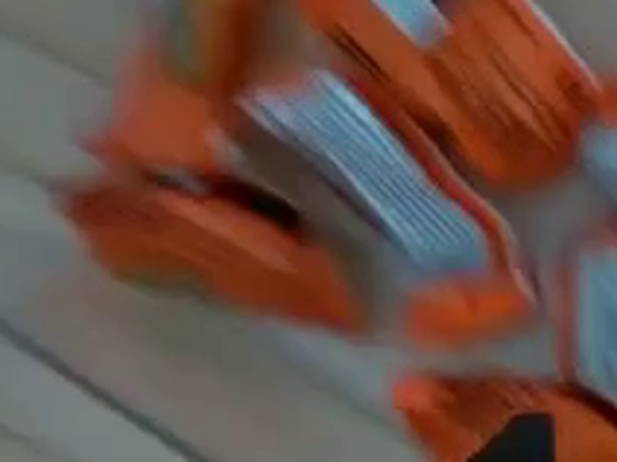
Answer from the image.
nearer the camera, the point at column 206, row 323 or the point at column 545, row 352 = point at column 545, row 352
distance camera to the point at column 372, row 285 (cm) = 21
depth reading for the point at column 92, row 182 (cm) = 24
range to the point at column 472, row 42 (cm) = 22
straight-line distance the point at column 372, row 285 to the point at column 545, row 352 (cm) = 4
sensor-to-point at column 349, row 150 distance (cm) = 22
